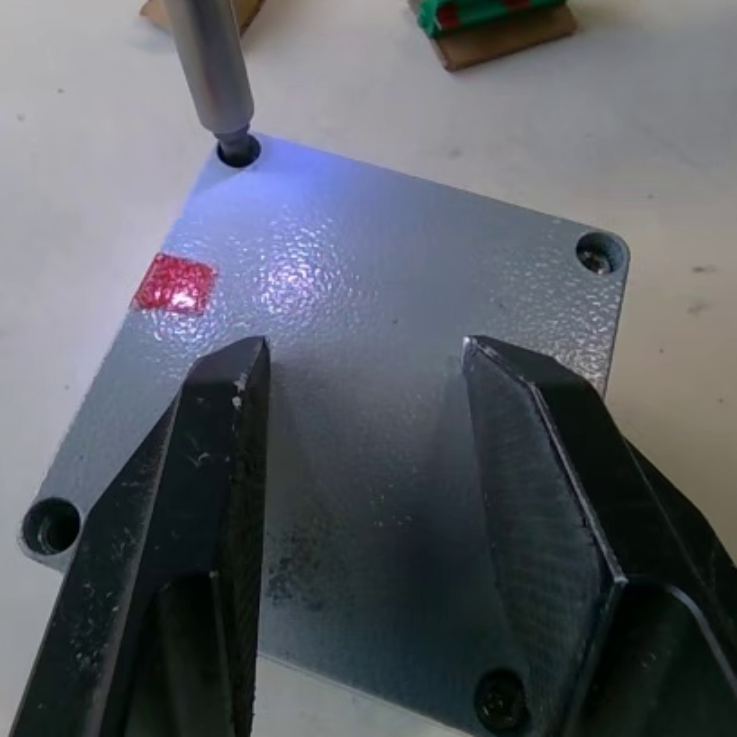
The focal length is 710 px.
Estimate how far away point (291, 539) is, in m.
0.093
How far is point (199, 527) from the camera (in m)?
0.061
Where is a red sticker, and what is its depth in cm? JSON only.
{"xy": [179, 285], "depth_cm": 11.1}
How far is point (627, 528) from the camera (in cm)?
6.2
